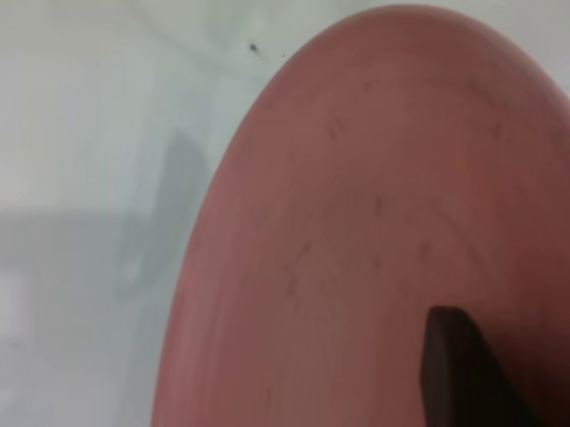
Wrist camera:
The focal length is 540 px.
[INFO] point (71, 242) camera range: 0.31 m.
[INFO] point (207, 20) camera range: 0.34 m.
[INFO] estimated 3D distance, point (71, 242) to point (126, 274): 0.04 m.
